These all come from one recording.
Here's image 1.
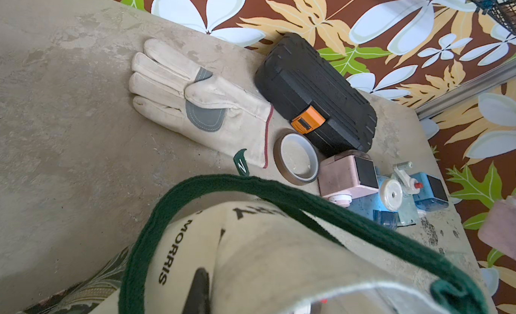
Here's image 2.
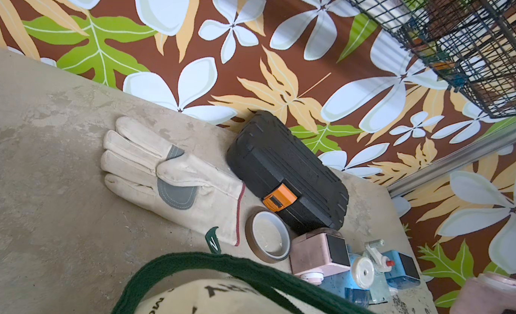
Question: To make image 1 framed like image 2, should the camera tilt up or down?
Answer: Up

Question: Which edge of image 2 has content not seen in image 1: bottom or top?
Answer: Top

